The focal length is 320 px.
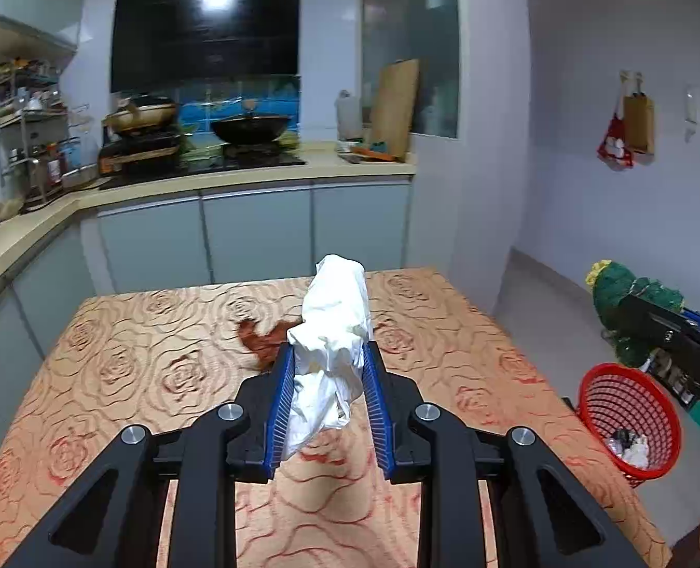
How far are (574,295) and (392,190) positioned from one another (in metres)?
1.63

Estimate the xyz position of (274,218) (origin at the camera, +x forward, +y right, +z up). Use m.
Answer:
(1.005, -0.245, 0.211)

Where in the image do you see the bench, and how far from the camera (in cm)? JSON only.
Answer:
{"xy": [128, 345], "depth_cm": 34.6}

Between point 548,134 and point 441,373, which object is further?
point 548,134

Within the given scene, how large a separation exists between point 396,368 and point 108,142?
1489 mm

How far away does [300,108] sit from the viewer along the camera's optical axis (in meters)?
1.35

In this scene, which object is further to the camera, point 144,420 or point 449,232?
point 449,232

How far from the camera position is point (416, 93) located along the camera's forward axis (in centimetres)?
99.7

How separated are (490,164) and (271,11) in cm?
111.2

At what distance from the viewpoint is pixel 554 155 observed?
69.73 inches

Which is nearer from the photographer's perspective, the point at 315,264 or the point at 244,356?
the point at 244,356

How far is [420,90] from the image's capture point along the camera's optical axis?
0.98 m

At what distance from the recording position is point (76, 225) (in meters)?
0.72

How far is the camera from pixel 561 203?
1822 mm

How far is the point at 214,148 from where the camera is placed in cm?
123.7

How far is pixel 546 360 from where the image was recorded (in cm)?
131.1

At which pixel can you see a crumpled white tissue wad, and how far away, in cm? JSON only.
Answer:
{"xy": [332, 335], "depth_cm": 11.6}

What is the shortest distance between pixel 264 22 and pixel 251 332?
137.9 centimetres

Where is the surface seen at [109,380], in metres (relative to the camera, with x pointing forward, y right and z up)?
(0.288, -0.281, -0.118)
